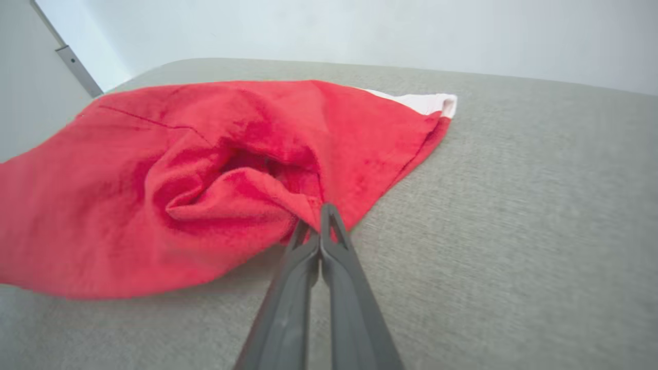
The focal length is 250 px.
Question: The point at (x=418, y=119) nearer to the lens than the point at (x=472, y=35)?
Answer: yes

Question: Depth order question: does the point at (x=585, y=154) come after the point at (x=68, y=143) going away from the camera?
Answer: yes

Question: How much distance separates the camera from the point at (x=560, y=248)? Use a full sentence.
Answer: The camera is separated from the point at (x=560, y=248) by 4.7 inches.

Question: How far off is the point at (x=414, y=235) from whoever took this picture? Use a full sentence.
Answer: Seen from the camera, the point at (x=414, y=235) lies at a depth of 5.5 inches.

Question: Give an estimate of the distance between the point at (x=560, y=248) and the point at (x=472, y=35). Use a full sentence.
Answer: The point at (x=472, y=35) lies at a distance from the point at (x=560, y=248) of about 16.0 inches.

